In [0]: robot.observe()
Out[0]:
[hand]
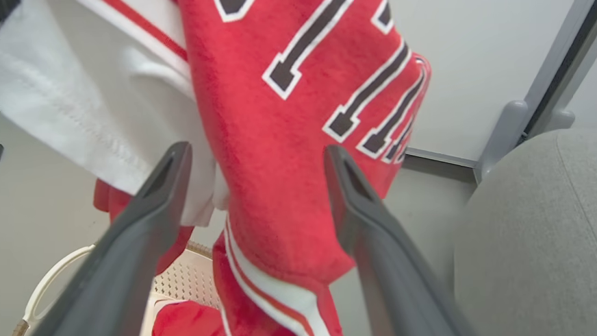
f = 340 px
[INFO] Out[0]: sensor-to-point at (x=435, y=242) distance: 703 mm
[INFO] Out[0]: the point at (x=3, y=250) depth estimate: 578 mm
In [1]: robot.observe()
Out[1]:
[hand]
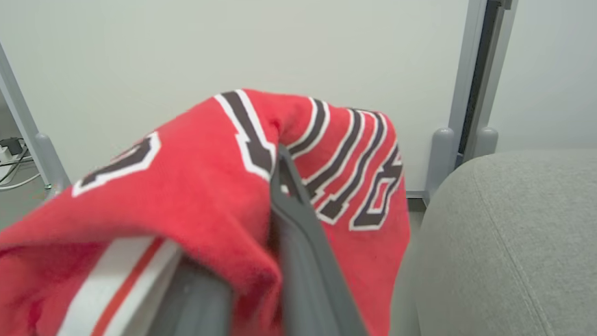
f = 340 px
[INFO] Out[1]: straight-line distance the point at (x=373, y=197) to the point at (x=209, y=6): 581 mm
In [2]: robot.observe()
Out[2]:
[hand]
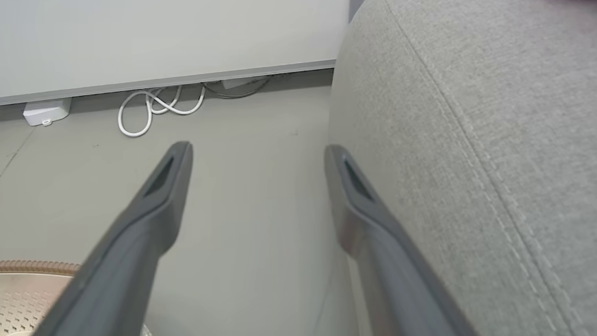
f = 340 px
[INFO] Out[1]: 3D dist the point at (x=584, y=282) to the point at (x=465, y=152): 488 mm
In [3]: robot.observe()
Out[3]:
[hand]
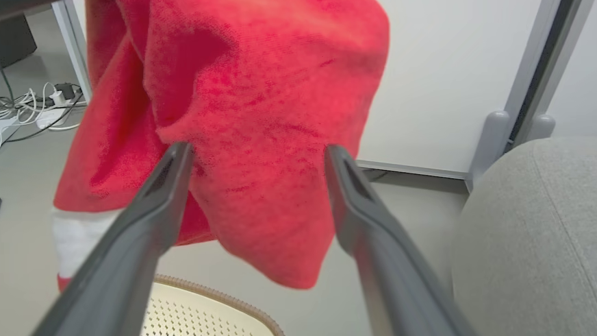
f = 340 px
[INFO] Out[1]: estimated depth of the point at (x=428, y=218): 493 mm
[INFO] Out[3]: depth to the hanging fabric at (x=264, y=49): 94 mm
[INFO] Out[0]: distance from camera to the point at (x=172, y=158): 93 mm
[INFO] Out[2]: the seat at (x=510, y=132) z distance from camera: 169 mm
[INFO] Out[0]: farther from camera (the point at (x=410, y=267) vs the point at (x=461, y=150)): the point at (x=461, y=150)
